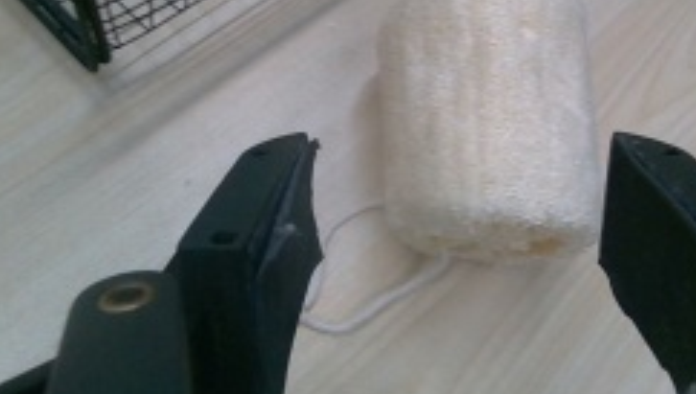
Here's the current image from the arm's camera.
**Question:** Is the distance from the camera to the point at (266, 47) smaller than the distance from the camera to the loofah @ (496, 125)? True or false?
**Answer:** false

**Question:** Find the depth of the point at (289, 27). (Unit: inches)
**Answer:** approx. 8.9 inches

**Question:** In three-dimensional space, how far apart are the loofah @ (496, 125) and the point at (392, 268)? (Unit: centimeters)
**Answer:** approx. 6.4 centimeters

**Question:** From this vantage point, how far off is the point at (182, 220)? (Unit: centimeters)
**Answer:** approx. 19.6 centimeters

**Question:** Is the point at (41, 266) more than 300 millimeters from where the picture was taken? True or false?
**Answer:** false

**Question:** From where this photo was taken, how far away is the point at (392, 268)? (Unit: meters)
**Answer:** approx. 0.201 meters

